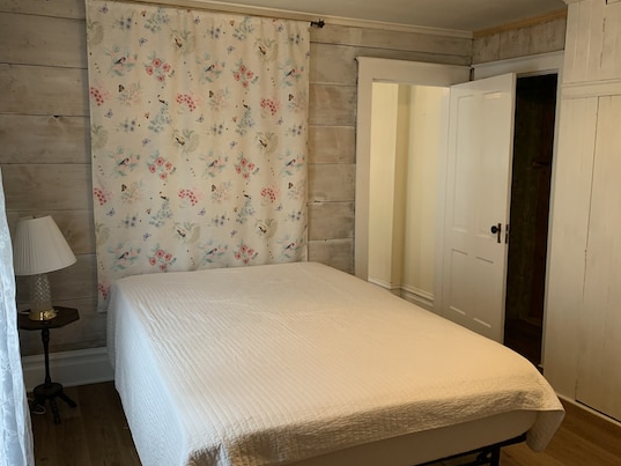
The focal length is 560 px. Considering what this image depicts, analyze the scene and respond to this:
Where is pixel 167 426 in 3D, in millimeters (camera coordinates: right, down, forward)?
(-456, 614, 1762)

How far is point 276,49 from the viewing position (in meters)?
3.61

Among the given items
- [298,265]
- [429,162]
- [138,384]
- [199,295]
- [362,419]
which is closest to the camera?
[362,419]

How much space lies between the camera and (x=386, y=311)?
107 inches

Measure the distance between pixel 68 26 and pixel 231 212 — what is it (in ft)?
4.67

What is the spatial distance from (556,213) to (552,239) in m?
0.16

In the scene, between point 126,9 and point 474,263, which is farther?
point 474,263

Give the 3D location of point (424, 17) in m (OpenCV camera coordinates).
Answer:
(0.76, -1.44, 3.79)

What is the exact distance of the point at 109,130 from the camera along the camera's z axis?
10.5 ft

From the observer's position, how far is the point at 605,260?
3.12 metres

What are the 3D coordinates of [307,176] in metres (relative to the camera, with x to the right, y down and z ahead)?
(-0.03, -0.39, 3.84)

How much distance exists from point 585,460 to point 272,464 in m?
1.83

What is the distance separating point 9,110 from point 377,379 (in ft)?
8.09

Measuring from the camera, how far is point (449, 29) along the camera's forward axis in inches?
164

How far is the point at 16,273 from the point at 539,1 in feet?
10.7

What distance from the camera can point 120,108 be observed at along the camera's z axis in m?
3.22

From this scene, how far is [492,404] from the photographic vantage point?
1.98 metres

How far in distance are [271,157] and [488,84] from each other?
155 centimetres

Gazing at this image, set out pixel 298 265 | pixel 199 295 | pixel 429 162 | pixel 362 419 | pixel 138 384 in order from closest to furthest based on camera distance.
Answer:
1. pixel 362 419
2. pixel 138 384
3. pixel 199 295
4. pixel 298 265
5. pixel 429 162

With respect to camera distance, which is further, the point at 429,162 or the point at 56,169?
the point at 429,162

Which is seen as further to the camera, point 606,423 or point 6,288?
point 606,423

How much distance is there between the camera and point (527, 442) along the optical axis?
7.38 ft

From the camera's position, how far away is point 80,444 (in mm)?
2701
